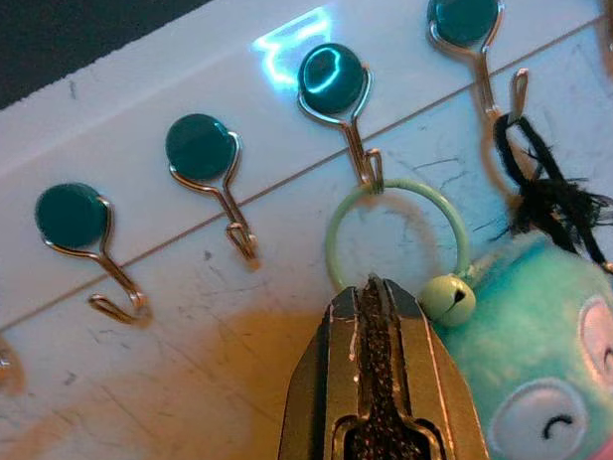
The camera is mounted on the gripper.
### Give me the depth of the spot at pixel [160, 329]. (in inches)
4.9 in, roughly.

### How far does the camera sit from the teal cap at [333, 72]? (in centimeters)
The teal cap at [333, 72] sits about 11.5 cm away.

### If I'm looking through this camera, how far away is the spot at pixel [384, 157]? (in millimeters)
About 121 mm.

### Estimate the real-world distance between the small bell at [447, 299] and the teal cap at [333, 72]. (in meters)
Straight line: 0.070 m.

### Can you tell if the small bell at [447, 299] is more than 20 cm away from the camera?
no

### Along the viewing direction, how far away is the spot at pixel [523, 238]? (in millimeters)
The camera is 108 mm from the spot at pixel [523, 238].

